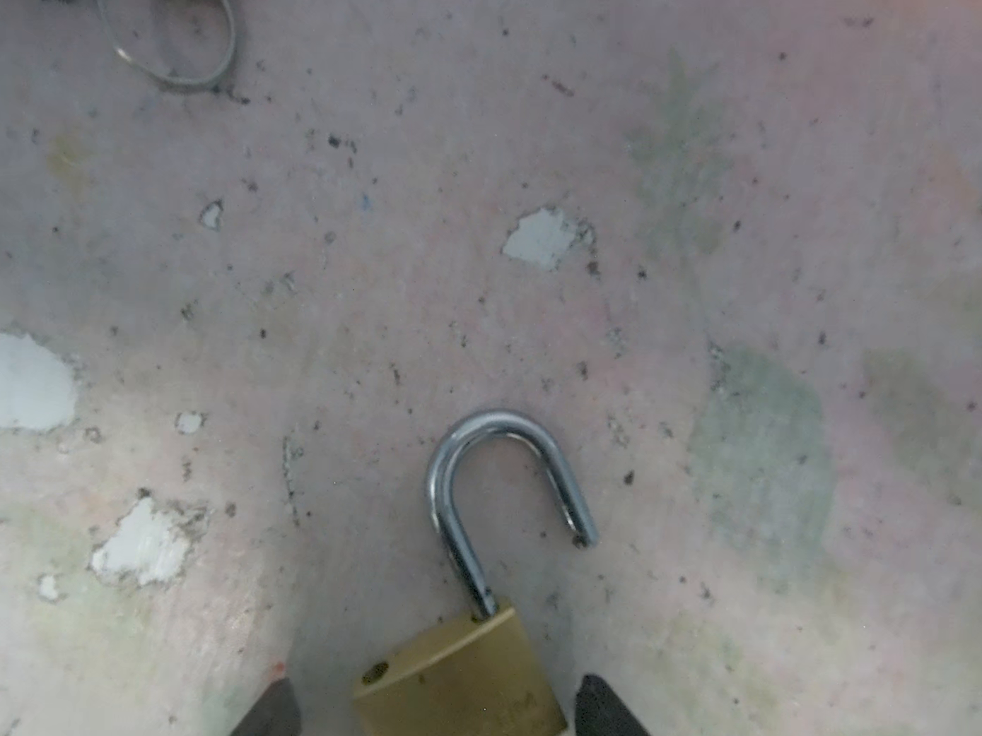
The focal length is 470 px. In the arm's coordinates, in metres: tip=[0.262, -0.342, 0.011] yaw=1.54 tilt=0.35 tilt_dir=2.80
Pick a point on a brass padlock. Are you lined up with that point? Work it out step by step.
Brass padlock: at (461, 725)
Going straight down, the gripper lands at: (429, 701)
Error right in the picture ≈ 0.005 m
Error up in the picture ≈ -0.001 m
Picture right, in the arm's axes = (cos(yaw), sin(yaw)) = (cos(1.54), sin(1.54)) = (0.031, 1.000)
Picture up, in the arm's axes = (-sin(yaw), cos(yaw)) = (-1.000, 0.031)
Move = error right × picture right + error up × picture up = 0.005 × (0.031, 1.000) + (-0.001) × (-1.000, 0.031) = (0.001, 0.005) m
New position = tip + move = (0.262, -0.342) + (0.001, 0.005) = (0.263, -0.337) m
Distance to move = √(0.001² + 0.005²) = 0.005 m
Lined up (within 0.02 m)? 0.005 < 0.02, so yes
